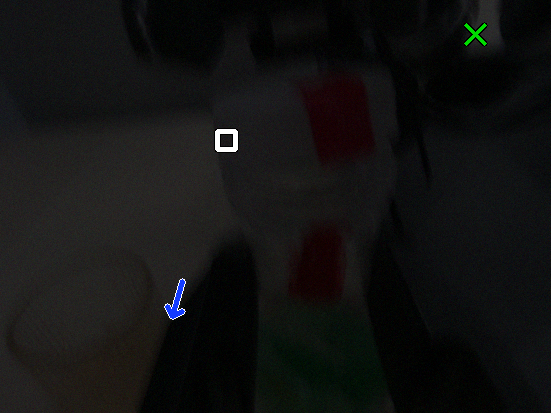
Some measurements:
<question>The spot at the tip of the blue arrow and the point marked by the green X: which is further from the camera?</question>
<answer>the point marked by the green X</answer>
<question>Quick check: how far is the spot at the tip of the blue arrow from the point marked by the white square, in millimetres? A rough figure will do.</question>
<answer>approximately 35 mm</answer>
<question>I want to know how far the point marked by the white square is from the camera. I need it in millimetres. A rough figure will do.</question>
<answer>approximately 65 mm</answer>
